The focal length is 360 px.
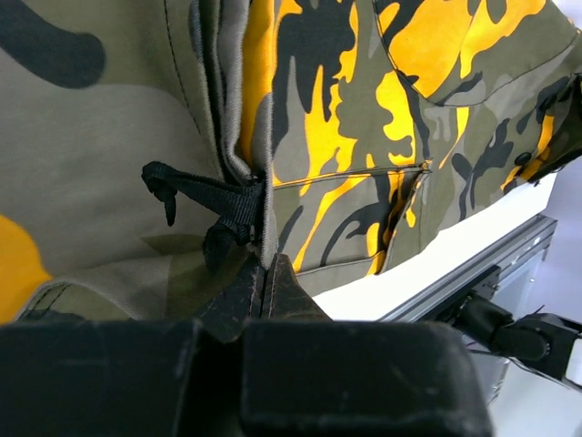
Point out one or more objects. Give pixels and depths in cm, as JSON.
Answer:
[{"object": "black strap", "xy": [205, 196], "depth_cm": 13.0}]

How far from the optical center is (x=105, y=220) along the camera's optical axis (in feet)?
0.643

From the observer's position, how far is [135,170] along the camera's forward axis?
0.194 metres

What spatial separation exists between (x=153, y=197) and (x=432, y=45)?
0.222m

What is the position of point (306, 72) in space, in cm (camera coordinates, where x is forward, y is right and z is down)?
(22.9, 1.4, -9.6)

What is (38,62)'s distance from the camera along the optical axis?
0.153 m

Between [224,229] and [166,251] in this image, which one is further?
[166,251]

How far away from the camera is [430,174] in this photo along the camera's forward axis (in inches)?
12.56

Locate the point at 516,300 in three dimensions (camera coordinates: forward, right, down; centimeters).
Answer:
(71.8, 47.3, 16.0)

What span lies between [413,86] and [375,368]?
11.51 inches

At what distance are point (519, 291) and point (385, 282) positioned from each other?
477 mm

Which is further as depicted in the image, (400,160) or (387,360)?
(400,160)

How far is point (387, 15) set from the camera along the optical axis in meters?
0.233

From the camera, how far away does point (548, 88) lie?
1.253 feet

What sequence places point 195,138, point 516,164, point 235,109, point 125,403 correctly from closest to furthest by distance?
1. point 125,403
2. point 235,109
3. point 195,138
4. point 516,164

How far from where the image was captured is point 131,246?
0.688ft

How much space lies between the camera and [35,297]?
0.178m

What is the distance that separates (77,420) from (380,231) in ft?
0.949
